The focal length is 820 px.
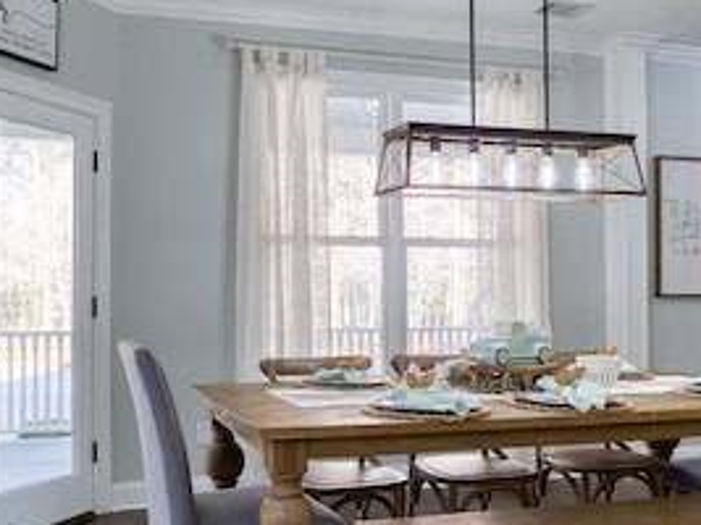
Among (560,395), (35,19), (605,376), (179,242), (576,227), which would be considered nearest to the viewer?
(560,395)

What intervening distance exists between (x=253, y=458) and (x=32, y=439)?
127 cm

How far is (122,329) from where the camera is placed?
4092mm

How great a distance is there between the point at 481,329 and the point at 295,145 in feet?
5.02

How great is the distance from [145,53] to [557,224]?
2.57 meters

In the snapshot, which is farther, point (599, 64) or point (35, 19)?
point (599, 64)

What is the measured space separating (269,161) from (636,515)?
2.53 m

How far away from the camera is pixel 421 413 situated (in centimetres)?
232

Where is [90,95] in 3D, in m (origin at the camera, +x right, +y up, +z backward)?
(-1.28, 0.82, -3.95)

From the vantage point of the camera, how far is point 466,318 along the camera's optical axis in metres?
4.82

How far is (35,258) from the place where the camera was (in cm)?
358

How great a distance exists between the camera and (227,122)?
436 centimetres

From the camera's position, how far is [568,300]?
5.07 metres

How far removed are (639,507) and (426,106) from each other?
2782 millimetres

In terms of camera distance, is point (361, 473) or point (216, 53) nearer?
point (361, 473)

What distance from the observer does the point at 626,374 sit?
3.34 metres

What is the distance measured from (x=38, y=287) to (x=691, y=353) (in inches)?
157

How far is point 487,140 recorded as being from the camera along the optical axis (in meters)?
2.82

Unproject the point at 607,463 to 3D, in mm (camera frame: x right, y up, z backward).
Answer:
(954, -765, -3248)

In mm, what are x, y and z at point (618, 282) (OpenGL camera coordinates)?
(1556, -127, -5154)

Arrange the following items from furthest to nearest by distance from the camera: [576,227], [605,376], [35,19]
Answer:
[576,227] → [35,19] → [605,376]

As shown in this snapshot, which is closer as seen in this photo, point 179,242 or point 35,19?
point 35,19

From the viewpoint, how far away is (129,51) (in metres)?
4.21
